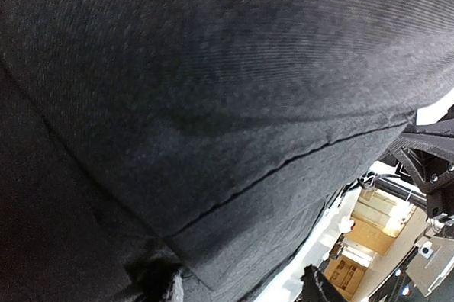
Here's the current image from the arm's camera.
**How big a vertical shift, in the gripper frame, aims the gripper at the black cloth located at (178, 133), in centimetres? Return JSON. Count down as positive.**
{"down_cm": -6.5}

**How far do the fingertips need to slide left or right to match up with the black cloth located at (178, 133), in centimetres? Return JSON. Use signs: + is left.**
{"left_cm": 1.5}

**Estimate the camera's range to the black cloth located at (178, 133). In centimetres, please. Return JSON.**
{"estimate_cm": 5.8}

